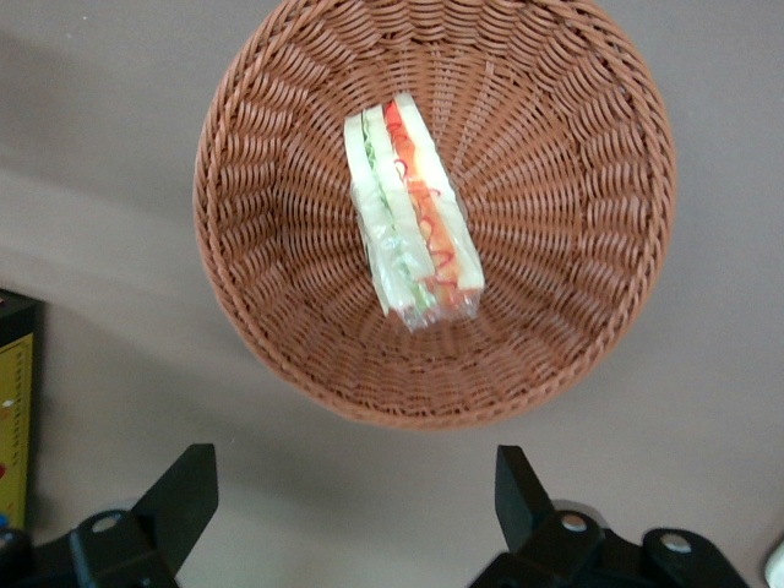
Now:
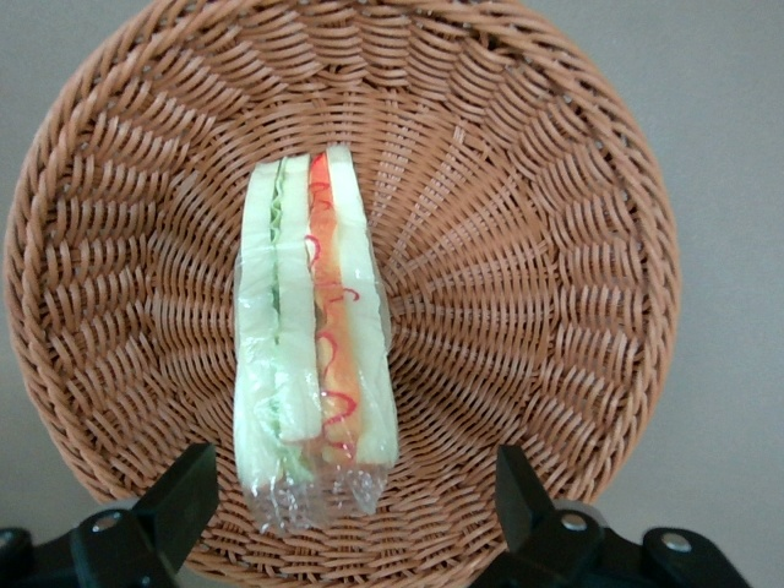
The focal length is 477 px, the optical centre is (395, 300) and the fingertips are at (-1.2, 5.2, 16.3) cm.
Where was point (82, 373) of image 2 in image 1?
[250, 289]
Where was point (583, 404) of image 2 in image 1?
[613, 259]
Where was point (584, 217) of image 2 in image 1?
[595, 113]
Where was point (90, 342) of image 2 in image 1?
[250, 268]
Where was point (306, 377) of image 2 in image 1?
[419, 242]
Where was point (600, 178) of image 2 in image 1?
[602, 80]
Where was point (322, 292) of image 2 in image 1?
[415, 194]
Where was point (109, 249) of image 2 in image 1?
[251, 200]
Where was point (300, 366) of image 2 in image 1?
[413, 238]
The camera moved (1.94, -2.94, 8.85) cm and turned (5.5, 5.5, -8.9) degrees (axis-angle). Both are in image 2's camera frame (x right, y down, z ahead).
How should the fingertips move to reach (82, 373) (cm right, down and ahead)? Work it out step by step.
Same point in image 1: (250, 289)
Lens distortion: small
Without the rotation = (250, 289) rotated by (-5.5, -5.5, 8.9) degrees = (198, 308)
Disparity in x = 198 − 82 = 116 px
Pixels from centre = 198 − 395 = -197 px
Depth = (focal length × move right − pixels from centre × move ahead) ÷ disparity = (477 × 1.94 − (-197) × 8.85) ÷ 116 = (925.38 − (-1743.45)) ÷ 116 = 2668.83 ÷ 116 = 23.0 cm
Right of the camera ≈ -15.3 cm
Down from the camera ≈ 3.5 cm
Offset = (right, down, depth) − fingertips = (-15.3, 3.5, 23.0) − (-1.2, 5.2, 16.3) = (-14.1, -1.7, 6.7) cm
Between the fingers? no
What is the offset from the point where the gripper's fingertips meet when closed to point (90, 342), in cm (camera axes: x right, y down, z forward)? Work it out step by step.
Same point in image 1: (250, 268)
Lens distortion: small
Without the rotation = (250, 268) rotated by (-5.5, -5.5, 8.9) degrees = (203, 287)
Disparity in x = 203 − 90 = 113 px
Pixels from centre = 203 − 395 = -192 px
Depth = (focal length × move right − pixels from centre × move ahead) ÷ disparity = (477 × 1.94 − (-192) × 8.85) ÷ 113 = (925.38 − (-1699.2)) ÷ 113 = 2624.58 ÷ 113 = 23.2 cm
Right of the camera ≈ -15.0 cm
Down from the camera ≈ 2.1 cm
Offset = (right, down, depth) − fingertips = (-15.0, 2.1, 23.2) − (-1.2, 5.2, 16.3) = (-13.8, -3.1, 6.9) cm
Between the fingers? no
